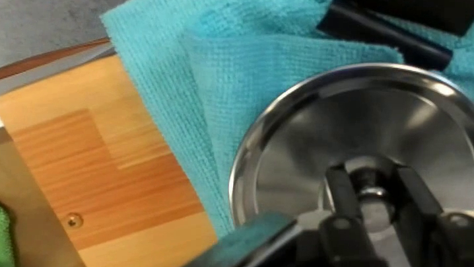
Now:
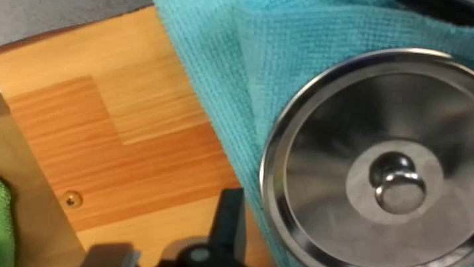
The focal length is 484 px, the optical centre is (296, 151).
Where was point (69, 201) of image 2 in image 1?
[71, 223]
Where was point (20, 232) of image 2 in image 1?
[19, 253]
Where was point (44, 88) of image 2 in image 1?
[44, 122]
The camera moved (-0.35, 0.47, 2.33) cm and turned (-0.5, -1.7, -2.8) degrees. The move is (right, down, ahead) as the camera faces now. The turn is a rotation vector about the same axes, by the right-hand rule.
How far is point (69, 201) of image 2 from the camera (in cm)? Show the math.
Match in image 1: (71, 223)
Lens distortion: small
Corrected for the turn = (71, 223) rotated by (0.5, 1.7, 2.8) degrees = (85, 207)
Parallax in x = 85 - 69 = 16 px
Pixels from centre = 85 - 296 = -211 px
Depth = (focal length * move right - pixels from centre * move ahead) / parallax = (484 * (-0.35) - (-211) * 2.33) / 16 = (-169.4 - (-491.63)) / 16 = 322.23 / 16 = 20.1 cm
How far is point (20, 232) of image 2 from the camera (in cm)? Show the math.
Match in image 1: (19, 253)
Lens distortion: small
Corrected for the turn = (19, 253) rotated by (0.5, 1.7, 2.8) degrees = (34, 234)
Parallax in x = 34 - 20 = 14 px
Pixels from centre = 34 - 296 = -262 px
Depth = (focal length * move right - pixels from centre * move ahead) / parallax = (484 * (-0.35) - (-262) * 2.33) / 14 = (-169.4 - (-610.46)) / 14 = 441.06 / 14 = 31.5 cm
